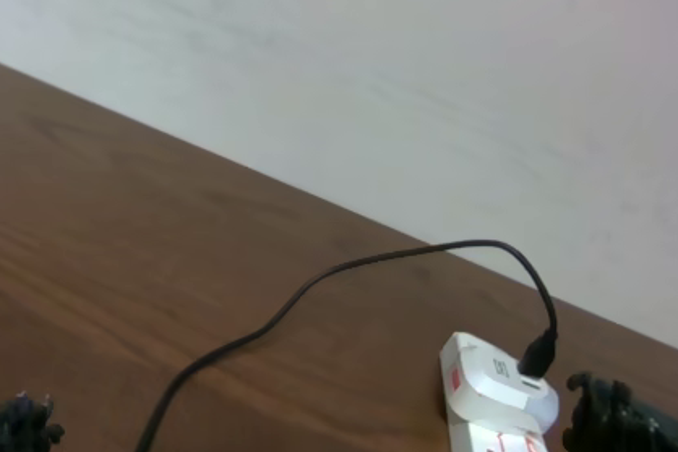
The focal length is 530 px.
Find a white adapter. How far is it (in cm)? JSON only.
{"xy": [503, 404], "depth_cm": 32.9}
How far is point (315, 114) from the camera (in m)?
0.58
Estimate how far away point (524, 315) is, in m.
0.54
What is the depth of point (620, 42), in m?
0.50
